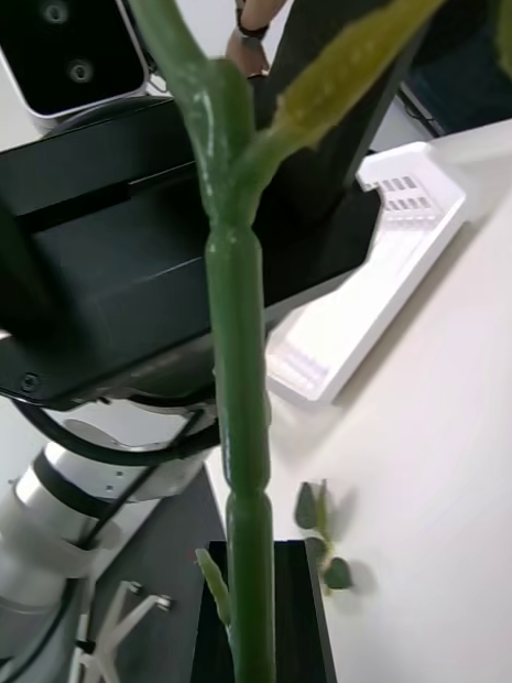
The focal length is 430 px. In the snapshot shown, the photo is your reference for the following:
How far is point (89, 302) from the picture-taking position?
0.102 meters

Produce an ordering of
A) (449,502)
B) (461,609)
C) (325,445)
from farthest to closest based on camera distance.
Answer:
1. (325,445)
2. (449,502)
3. (461,609)

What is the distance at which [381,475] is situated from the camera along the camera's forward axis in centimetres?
44.4

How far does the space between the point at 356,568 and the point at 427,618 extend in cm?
8.4

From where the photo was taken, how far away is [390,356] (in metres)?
0.541

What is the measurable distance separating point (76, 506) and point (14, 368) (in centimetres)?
16.8

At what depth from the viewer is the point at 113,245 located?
106mm

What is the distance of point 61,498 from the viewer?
0.766 feet

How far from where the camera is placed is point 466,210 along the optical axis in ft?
1.778

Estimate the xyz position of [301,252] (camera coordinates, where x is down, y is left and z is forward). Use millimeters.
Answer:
(-23, -12, 114)

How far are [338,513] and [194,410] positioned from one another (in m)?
0.339

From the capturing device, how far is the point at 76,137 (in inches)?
4.48

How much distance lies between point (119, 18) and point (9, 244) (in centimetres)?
9.5

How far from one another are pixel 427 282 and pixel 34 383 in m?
0.549

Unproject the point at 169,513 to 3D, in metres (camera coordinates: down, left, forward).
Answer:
(0.968, 0.489, 2.420)

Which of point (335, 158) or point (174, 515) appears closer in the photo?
point (335, 158)

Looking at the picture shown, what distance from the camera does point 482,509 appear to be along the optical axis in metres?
0.345

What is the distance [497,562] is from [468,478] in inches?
2.74

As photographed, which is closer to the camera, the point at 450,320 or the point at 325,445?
the point at 450,320

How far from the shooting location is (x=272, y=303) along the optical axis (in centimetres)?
11.0

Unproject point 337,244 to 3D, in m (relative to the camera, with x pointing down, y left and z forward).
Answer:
(-0.026, -0.022, 0.116)

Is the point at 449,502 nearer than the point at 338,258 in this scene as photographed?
No

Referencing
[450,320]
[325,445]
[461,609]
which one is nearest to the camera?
[461,609]
